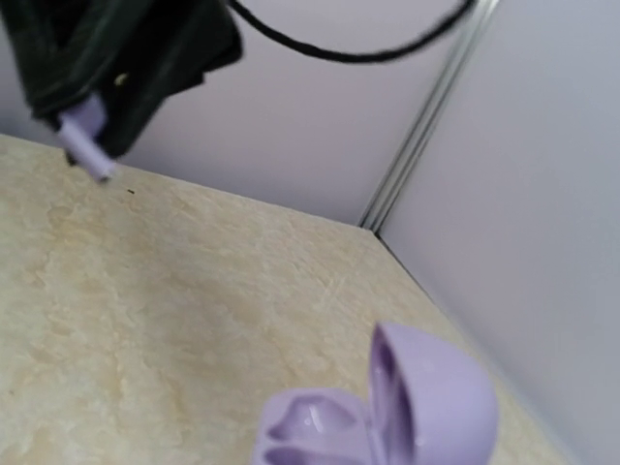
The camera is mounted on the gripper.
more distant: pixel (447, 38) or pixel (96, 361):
pixel (447, 38)
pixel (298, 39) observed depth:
30.2 inches
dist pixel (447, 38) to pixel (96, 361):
32.1 inches
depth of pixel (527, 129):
29.3 inches
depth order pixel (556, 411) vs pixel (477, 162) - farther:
pixel (477, 162)
